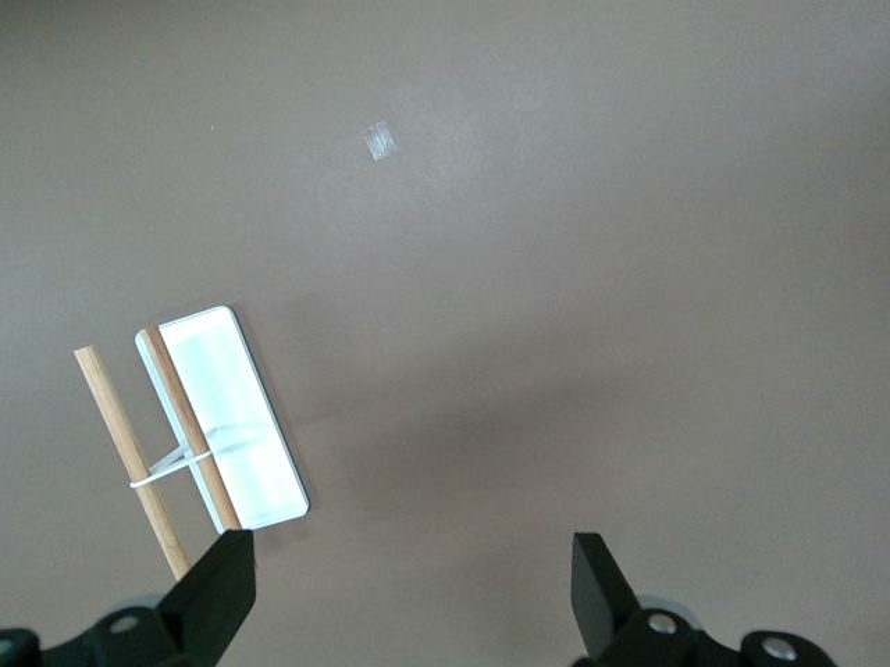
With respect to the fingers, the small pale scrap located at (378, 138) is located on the left.
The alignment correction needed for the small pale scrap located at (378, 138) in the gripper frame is 57 mm to the left and 221 mm up.
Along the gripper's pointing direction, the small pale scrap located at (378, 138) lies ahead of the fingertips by 363 mm.
